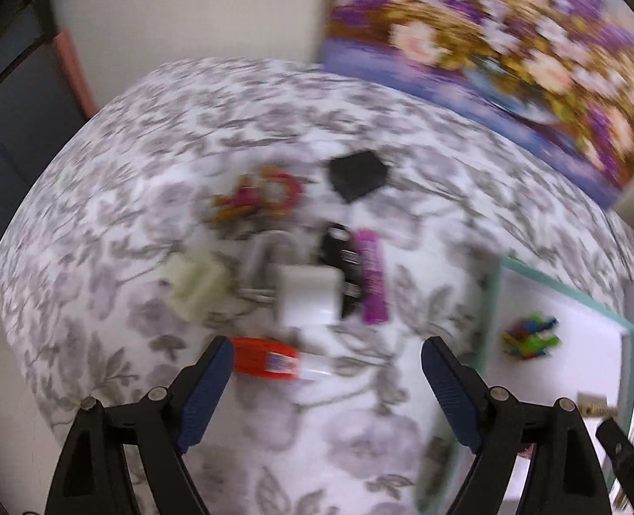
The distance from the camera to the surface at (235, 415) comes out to 17 cm.
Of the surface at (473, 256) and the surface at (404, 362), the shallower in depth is the surface at (404, 362).
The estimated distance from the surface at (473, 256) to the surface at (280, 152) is 22 cm.
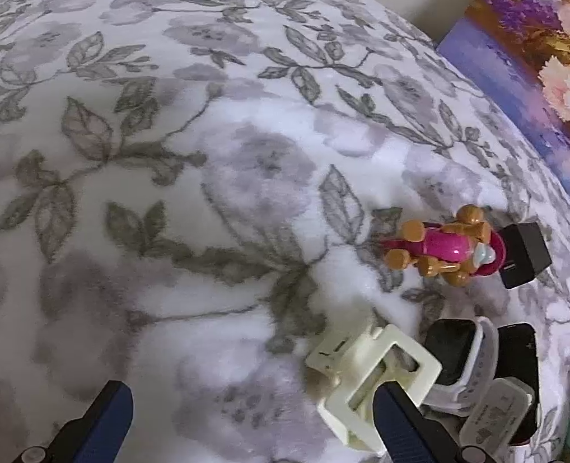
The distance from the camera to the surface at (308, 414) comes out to 14 cm.
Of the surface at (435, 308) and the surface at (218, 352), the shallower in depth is the surface at (218, 352).
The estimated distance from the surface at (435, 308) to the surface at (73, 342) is 19 cm.
